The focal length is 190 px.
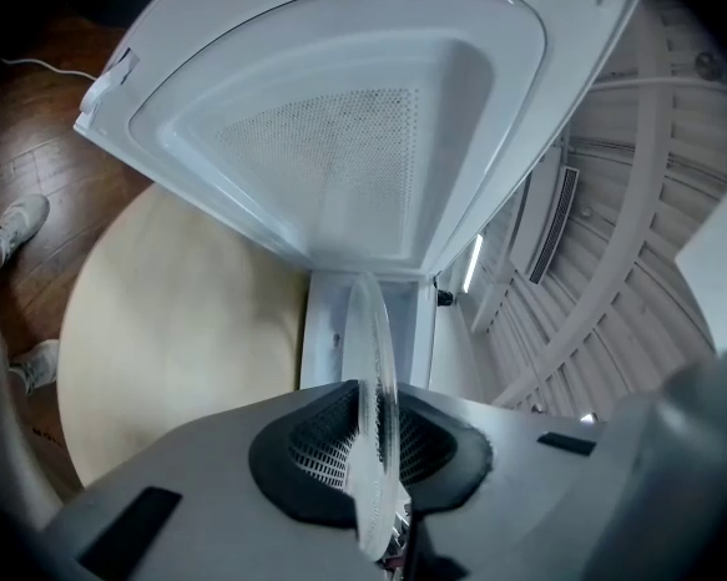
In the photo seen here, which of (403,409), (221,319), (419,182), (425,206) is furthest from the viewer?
(221,319)

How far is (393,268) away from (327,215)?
6.22 inches

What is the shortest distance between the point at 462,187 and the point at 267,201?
0.155 meters

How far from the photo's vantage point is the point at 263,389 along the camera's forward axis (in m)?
0.258

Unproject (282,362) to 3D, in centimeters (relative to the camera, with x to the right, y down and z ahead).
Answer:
(-14.6, 12.9, 31.2)

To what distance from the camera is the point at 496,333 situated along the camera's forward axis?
10.164 feet

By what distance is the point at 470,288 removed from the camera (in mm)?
4285

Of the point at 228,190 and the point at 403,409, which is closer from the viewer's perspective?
the point at 403,409

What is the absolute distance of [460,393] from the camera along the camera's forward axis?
2.699m

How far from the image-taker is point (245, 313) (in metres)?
0.223

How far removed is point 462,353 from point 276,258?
385.3cm

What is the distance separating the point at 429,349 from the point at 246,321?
0.949 feet

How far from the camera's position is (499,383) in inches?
105.55

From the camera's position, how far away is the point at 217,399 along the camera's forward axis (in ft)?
0.561

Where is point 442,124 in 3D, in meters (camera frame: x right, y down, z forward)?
(0.038, -0.081, 0.070)

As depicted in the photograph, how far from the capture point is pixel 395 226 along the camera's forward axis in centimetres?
18.2

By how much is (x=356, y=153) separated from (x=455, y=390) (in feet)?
11.642

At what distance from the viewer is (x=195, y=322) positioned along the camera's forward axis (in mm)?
152

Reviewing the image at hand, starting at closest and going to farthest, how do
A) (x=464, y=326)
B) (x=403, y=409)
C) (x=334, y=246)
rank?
1. (x=403, y=409)
2. (x=334, y=246)
3. (x=464, y=326)

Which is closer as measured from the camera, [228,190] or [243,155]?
[243,155]

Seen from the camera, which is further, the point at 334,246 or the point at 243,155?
the point at 334,246

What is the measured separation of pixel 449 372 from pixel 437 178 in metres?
3.627

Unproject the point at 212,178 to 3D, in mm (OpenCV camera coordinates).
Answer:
(-113, -84, 107)
